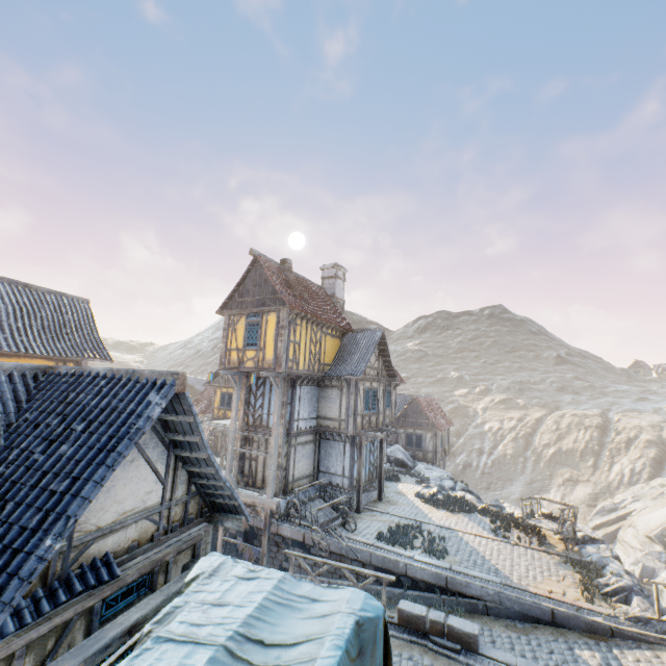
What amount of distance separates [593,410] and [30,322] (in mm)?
78855

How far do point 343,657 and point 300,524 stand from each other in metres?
12.2

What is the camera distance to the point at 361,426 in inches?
724

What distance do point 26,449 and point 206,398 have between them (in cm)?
3373

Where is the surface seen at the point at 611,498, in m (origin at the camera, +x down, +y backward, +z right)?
(20.33, -40.78, 34.09)

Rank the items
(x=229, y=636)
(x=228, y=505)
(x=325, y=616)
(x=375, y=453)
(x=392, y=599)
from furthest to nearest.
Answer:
(x=375, y=453) > (x=392, y=599) > (x=228, y=505) > (x=325, y=616) > (x=229, y=636)

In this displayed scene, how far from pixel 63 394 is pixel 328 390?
14.1 meters

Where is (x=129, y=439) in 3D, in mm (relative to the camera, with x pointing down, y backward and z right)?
(1431, -4469, -2730)

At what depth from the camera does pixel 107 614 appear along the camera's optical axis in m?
4.76

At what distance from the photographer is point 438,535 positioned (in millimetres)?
14609

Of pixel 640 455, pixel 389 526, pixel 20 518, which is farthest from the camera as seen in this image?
pixel 640 455

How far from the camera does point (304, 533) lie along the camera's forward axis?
1462 centimetres

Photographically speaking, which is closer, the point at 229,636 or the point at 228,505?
the point at 229,636

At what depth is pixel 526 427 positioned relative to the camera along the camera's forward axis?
59.7 meters

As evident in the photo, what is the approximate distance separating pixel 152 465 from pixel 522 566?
1423cm

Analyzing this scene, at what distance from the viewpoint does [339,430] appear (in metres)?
17.9

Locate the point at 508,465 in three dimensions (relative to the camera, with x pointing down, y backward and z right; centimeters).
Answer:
(2021, -5072, 2671)

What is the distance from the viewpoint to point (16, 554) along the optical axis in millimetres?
3574

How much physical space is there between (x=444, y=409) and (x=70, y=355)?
68757mm

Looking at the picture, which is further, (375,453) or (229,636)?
(375,453)

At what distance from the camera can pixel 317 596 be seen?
5332 millimetres

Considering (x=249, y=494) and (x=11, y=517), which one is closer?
(x=11, y=517)

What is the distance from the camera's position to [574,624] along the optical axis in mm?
9969
